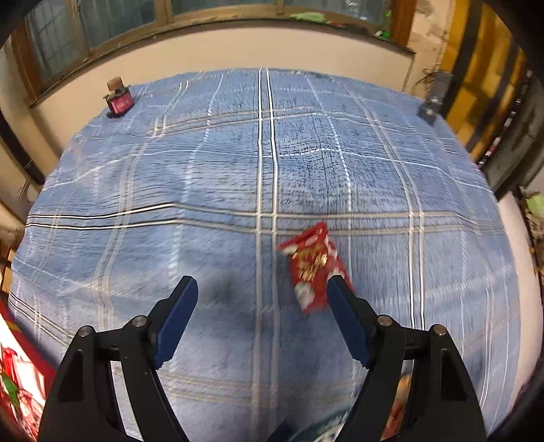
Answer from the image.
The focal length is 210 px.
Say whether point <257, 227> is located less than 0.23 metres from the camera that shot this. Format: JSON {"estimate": true}
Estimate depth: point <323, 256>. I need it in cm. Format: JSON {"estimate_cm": 15.1}
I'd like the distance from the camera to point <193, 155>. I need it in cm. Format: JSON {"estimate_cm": 20.9}
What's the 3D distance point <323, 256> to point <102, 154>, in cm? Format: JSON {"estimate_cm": 31.4}
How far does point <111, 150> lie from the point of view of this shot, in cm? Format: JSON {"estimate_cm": 22.8}
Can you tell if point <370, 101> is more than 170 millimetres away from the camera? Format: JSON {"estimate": true}
